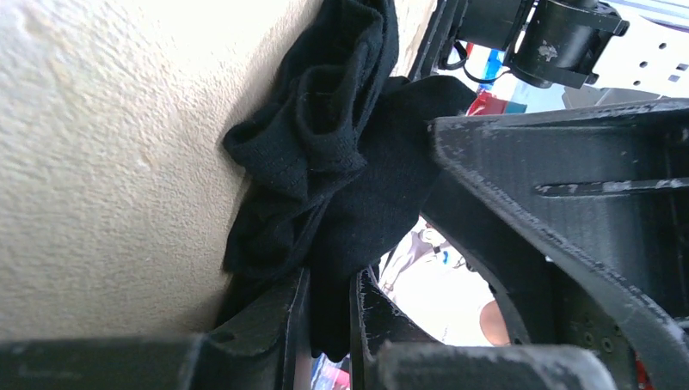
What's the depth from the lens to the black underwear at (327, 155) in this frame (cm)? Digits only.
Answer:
9.5
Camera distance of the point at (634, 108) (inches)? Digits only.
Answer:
3.9
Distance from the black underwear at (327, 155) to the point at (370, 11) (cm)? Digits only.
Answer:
4.3
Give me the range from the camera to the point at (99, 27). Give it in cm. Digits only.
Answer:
4.5
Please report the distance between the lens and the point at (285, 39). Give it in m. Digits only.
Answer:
0.091
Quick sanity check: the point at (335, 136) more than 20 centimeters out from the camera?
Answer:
no
